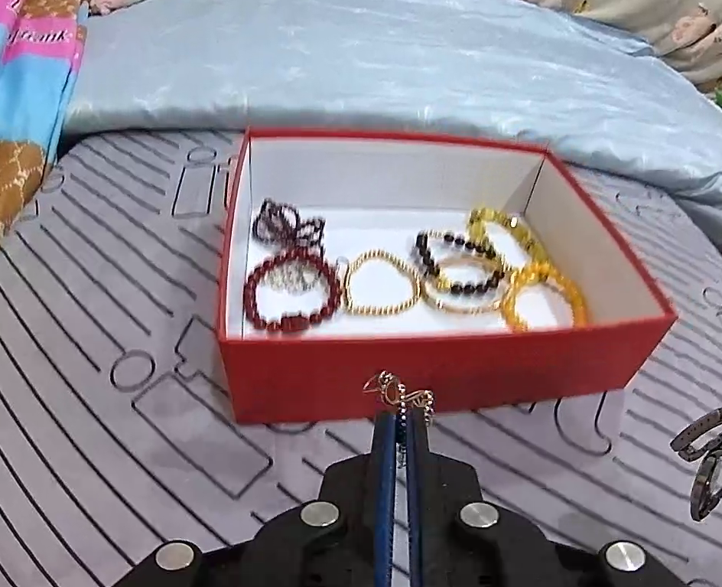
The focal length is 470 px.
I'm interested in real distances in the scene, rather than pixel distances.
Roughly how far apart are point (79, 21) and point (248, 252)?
0.613 meters

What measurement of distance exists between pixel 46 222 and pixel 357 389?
0.285 m

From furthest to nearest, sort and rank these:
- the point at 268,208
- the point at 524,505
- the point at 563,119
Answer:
the point at 563,119 → the point at 268,208 → the point at 524,505

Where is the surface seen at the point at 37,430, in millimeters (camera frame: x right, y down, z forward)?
(-170, 69, 194)

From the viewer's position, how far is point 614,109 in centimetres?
56.9

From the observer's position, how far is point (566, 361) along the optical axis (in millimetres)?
215

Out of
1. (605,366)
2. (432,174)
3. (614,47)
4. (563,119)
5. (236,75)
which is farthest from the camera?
(614,47)

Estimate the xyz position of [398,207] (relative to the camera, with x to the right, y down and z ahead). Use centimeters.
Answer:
(2.8, -6.6, 35.6)

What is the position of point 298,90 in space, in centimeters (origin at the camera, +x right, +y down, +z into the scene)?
(-6.4, -19.8, 42.9)

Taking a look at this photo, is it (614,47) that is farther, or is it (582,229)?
(614,47)

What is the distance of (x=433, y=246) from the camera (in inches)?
12.91

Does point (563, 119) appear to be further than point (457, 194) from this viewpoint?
Yes

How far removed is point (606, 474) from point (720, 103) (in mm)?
1203

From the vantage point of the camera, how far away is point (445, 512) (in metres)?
0.081

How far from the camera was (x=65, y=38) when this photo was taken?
434 millimetres

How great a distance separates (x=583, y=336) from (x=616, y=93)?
639 millimetres

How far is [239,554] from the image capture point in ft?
0.242

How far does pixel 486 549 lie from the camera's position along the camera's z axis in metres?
0.069

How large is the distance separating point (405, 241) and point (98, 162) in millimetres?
289

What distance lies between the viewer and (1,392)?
20.3 centimetres

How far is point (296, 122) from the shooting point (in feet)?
1.359

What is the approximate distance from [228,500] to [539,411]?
168mm

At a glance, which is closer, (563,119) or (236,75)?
(236,75)
